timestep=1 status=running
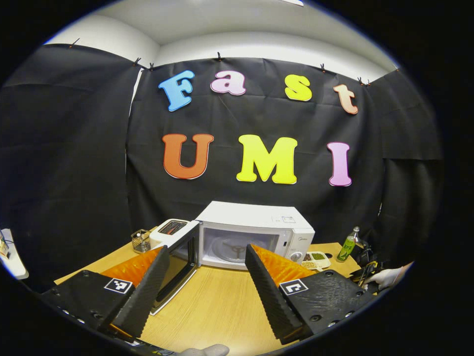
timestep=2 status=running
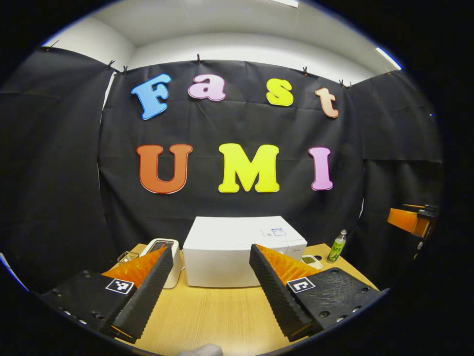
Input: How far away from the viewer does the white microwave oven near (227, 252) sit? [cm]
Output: 39.7 cm
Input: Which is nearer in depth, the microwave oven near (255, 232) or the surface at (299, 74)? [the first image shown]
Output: The microwave oven near (255, 232)
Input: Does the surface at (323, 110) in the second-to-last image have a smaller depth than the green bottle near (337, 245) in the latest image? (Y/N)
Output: N
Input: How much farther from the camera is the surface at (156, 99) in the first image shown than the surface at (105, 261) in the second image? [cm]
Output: 24.7 cm
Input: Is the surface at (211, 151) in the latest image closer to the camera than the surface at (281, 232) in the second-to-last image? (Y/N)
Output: N
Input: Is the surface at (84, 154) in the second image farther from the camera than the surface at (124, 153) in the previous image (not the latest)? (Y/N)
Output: N
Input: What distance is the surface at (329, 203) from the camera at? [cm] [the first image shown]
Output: 80.8 cm
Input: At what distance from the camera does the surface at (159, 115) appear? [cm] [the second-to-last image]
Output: 81.2 cm
